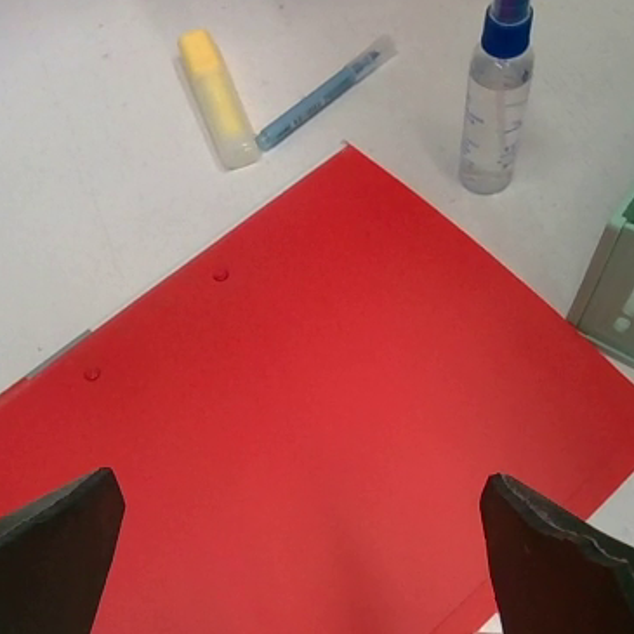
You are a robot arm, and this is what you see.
from the fingertips, is the red folder located at (303, 409) under 40 centimetres away
Write 1 for yes and 0 for no.
=> 1
After going 10 centimetres forward, am I still short of the bottle located at (499, 75)? Write 1 for yes and 0 for no.
=> 1
How far should the hand move laterally to line up with the bottle located at (499, 75)?
=> Right: 8.8 centimetres
